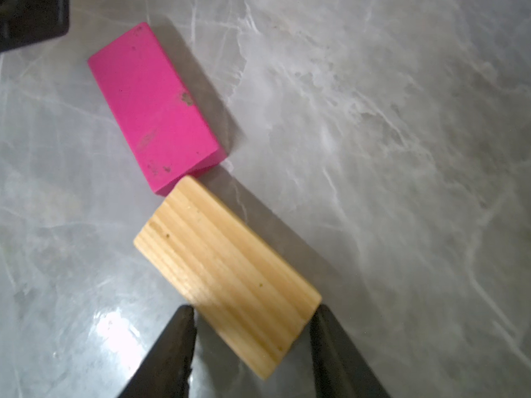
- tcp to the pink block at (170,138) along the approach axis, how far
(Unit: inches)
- 1.3 in.
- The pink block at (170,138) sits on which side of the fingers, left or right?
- Left.
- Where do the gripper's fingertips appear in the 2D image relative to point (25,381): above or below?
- Above.
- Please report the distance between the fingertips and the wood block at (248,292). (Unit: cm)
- 1.3 cm.
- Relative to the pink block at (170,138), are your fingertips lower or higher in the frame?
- Lower.
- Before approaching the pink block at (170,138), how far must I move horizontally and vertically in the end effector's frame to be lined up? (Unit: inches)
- Left 1.2 in, then up 1.9 in.
